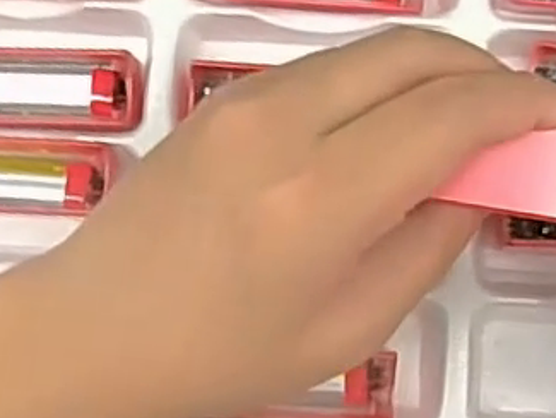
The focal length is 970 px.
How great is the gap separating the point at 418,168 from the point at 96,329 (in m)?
0.089

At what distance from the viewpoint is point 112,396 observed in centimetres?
24.2

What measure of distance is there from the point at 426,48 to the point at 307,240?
58 mm

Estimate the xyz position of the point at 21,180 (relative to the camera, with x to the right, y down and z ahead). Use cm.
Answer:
(-9.3, -1.0, 35.6)

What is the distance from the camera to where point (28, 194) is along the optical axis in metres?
0.356

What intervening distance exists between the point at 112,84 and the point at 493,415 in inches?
7.32

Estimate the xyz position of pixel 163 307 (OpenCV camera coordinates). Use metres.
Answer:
(-0.027, 0.023, 0.230)

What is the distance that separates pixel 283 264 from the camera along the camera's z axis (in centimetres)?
22.2

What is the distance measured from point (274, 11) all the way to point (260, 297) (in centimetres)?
16.4

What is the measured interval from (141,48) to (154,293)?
15.0cm

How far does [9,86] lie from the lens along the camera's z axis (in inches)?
14.23

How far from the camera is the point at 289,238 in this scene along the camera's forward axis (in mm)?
218

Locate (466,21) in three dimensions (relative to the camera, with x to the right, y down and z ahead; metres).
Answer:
(0.069, -0.068, 0.353)

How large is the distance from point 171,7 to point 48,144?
67 millimetres

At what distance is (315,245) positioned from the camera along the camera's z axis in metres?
0.220

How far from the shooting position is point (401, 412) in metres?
0.355

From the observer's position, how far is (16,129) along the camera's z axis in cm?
35.7

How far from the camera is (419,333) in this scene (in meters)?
0.357
